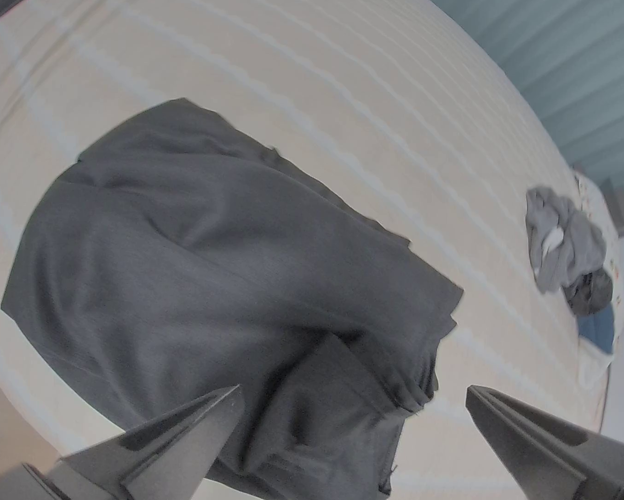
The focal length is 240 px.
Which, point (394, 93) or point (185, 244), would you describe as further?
point (394, 93)

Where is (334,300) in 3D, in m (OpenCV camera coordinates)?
(0.015, 0.033, 0.156)

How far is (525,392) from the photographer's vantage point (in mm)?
224

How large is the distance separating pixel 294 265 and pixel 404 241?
0.337ft

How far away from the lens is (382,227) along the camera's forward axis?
0.194 metres

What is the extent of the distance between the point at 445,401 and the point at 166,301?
247 millimetres

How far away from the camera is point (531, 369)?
0.239 meters

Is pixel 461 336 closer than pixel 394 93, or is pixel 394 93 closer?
pixel 461 336

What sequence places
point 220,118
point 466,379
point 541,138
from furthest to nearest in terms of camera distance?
point 541,138
point 466,379
point 220,118

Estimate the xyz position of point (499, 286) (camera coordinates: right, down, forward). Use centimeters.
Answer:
(24.2, 4.4, 24.9)

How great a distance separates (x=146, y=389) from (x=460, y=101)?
561 mm

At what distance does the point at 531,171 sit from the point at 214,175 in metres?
0.655

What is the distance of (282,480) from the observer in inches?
4.40

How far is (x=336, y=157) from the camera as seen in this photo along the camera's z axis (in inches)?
8.33

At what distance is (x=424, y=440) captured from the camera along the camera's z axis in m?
0.163

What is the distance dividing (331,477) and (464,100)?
58.1 centimetres

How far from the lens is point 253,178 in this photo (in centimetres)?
14.6

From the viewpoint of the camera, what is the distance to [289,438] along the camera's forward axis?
0.372 ft

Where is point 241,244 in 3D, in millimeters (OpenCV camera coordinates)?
(-41, -4, 140)

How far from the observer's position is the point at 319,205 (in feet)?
0.553

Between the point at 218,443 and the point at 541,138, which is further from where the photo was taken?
the point at 541,138

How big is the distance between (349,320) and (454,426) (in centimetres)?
17.9

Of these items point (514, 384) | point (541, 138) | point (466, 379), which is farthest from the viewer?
point (541, 138)
